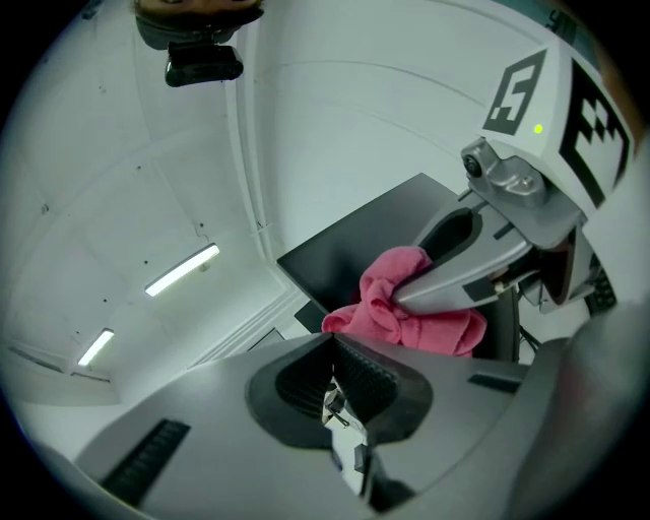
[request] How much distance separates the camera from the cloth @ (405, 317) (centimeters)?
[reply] Close to 10.6 cm.
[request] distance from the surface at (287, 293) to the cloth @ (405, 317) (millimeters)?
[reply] Best guess: 2897 mm.
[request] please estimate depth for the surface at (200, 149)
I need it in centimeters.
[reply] It's 123.3 cm away.
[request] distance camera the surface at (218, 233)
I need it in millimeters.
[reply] Somewhere near 2192 mm.
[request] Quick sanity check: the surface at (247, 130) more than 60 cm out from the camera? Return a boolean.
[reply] True
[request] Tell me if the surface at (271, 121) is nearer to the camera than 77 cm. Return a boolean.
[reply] False
